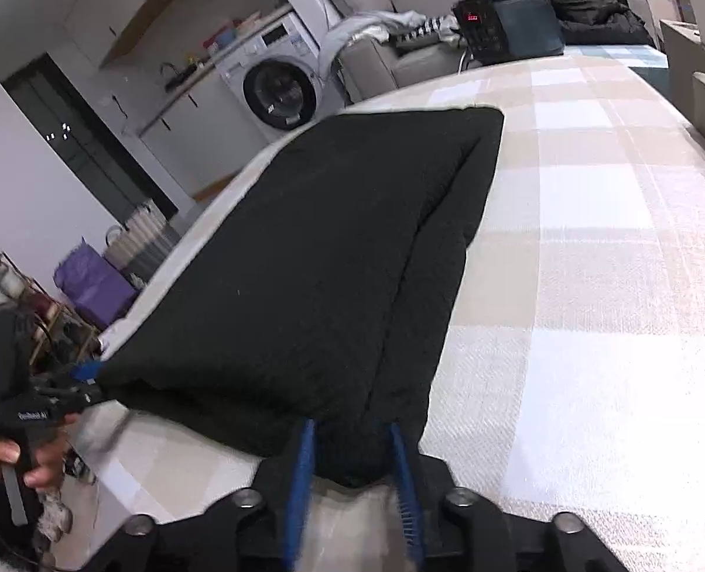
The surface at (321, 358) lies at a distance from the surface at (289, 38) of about 233.2 cm.
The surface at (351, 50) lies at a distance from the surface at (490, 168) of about 165.2 cm.
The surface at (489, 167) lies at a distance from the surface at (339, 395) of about 19.8 cm.
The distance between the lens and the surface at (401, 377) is 14.4 cm.
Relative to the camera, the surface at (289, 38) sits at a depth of 181.7 cm.
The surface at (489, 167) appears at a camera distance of 24.0 cm.
